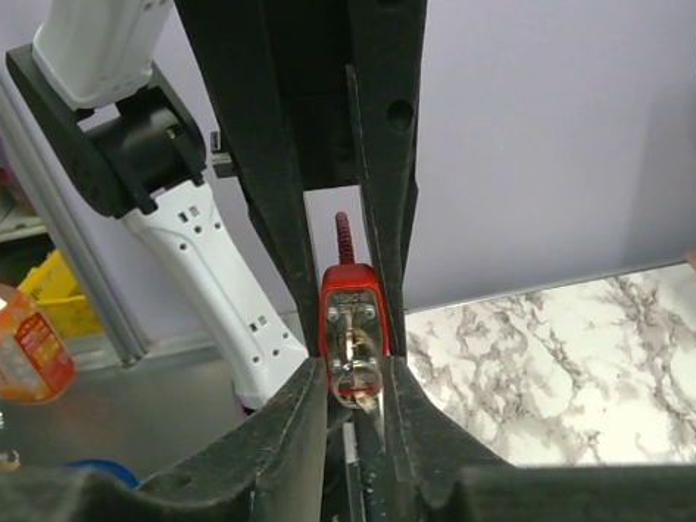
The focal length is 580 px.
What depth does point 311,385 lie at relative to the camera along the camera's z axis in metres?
0.119

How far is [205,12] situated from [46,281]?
6.050 feet

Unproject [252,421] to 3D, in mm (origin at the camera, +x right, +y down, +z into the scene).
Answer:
(-16, 27, 98)

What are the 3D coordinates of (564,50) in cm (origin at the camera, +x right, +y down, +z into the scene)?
(24.8, -24.1, 66.1)

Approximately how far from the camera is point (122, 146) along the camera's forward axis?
1.396ft

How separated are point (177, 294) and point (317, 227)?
0.221 metres

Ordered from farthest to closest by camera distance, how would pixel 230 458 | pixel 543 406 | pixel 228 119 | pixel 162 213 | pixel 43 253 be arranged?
pixel 43 253
pixel 543 406
pixel 162 213
pixel 228 119
pixel 230 458

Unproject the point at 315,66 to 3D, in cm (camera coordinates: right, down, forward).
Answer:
(-1.0, -6.0, 18.4)

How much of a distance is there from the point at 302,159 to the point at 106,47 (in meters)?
0.208

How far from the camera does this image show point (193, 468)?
0.263ft

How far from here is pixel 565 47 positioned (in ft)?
2.161

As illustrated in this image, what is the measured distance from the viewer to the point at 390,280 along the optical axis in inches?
7.18

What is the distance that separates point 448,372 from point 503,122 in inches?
12.25

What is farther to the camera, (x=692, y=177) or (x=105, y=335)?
(x=105, y=335)

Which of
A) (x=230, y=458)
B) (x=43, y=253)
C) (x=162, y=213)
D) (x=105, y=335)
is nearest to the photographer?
(x=230, y=458)

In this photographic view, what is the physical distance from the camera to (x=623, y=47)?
2.167 feet

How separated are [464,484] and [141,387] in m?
0.793

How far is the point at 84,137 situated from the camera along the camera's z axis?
16.34 inches

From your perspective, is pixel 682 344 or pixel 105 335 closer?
pixel 682 344

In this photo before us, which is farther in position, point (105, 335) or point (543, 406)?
point (105, 335)

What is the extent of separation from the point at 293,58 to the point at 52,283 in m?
1.814

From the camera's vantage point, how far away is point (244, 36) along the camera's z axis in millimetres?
154

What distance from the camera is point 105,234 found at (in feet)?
2.408
